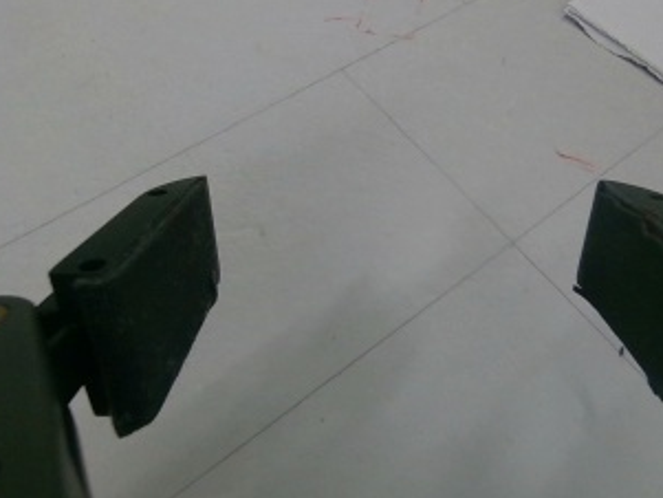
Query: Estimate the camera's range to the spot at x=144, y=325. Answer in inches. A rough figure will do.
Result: About 3 inches
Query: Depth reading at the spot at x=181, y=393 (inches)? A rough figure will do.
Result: About 5 inches
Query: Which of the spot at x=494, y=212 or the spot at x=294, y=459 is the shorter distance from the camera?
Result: The spot at x=294, y=459
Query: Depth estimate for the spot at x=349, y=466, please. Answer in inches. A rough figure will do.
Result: About 5 inches
